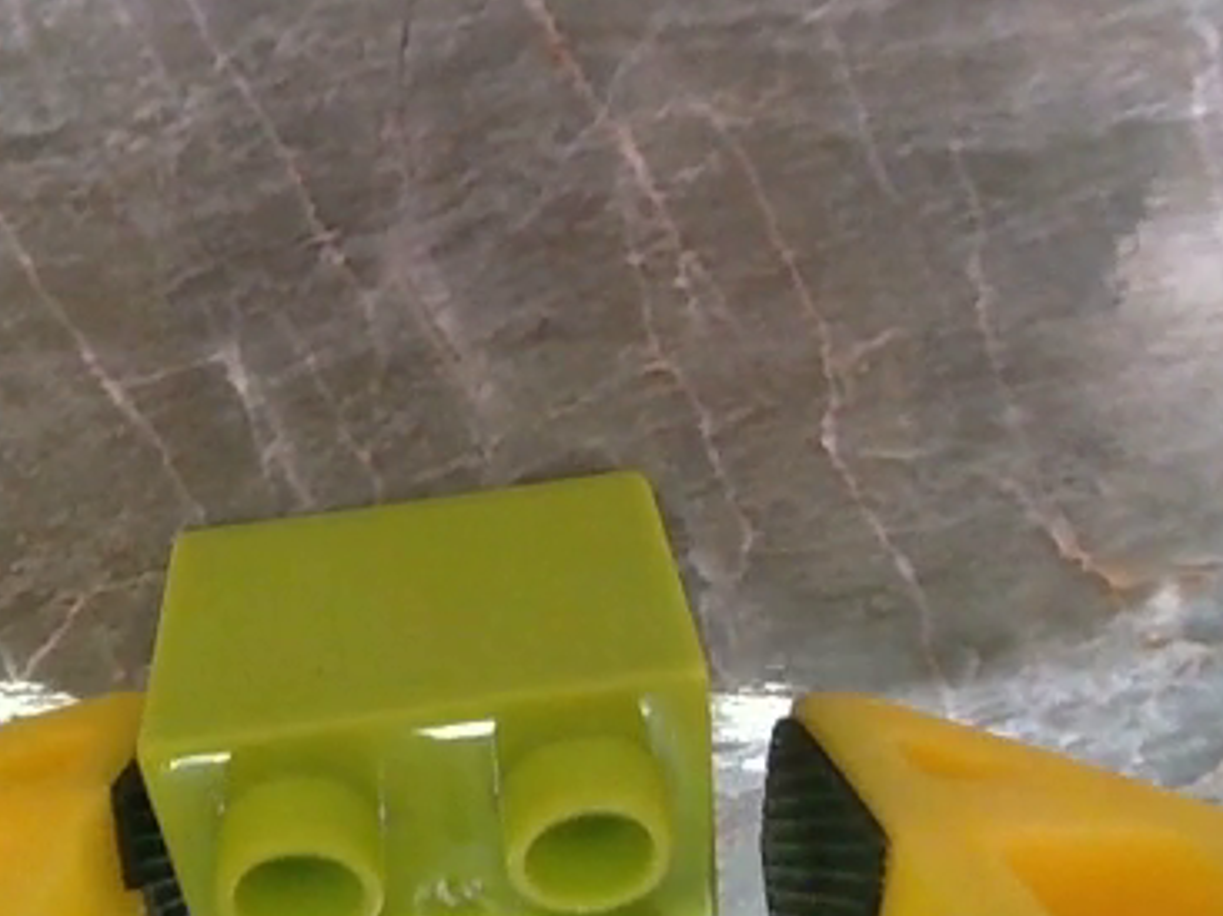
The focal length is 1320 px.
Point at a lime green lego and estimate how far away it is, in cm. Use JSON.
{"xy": [429, 773], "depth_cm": 7.4}
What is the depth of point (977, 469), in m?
0.090
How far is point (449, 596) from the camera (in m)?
0.080
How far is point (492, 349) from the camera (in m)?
0.083
